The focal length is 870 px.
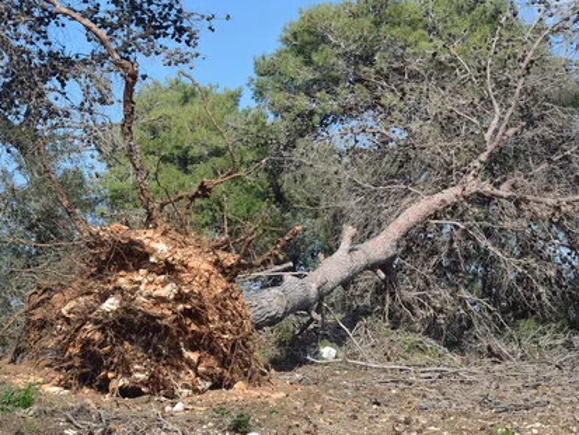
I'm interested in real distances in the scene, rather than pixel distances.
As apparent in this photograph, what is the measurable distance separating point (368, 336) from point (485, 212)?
2.11m

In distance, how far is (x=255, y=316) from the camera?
7064mm

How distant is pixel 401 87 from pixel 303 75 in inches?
66.3

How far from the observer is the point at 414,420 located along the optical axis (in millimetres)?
5846

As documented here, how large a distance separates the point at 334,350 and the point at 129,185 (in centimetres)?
374

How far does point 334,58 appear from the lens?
11.9m

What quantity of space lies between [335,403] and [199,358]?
1.03 metres

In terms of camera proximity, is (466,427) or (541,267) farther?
(541,267)

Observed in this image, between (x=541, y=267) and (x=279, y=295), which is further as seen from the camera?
(x=541, y=267)

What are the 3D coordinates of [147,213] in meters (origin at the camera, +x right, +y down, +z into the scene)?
(-1.05, -0.03, 6.50)

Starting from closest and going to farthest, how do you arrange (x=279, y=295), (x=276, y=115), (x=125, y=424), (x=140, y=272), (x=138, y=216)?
(x=125, y=424) → (x=140, y=272) → (x=279, y=295) → (x=138, y=216) → (x=276, y=115)

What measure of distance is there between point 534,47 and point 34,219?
18.3ft

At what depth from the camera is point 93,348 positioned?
19.6 ft

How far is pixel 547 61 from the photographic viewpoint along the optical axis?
1020 cm

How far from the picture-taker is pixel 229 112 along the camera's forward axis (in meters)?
12.8

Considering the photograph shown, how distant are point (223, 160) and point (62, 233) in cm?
315

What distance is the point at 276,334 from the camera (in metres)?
8.66

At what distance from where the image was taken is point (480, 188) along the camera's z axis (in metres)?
9.31

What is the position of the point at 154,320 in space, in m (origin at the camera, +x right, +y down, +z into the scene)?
(-0.92, 0.71, 6.02)

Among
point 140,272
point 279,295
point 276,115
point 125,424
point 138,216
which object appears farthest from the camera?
point 276,115

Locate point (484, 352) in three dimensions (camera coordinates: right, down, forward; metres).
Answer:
(1.94, 1.35, 8.63)

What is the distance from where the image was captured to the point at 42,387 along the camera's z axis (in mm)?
6030

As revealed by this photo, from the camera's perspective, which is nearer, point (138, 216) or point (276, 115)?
point (138, 216)
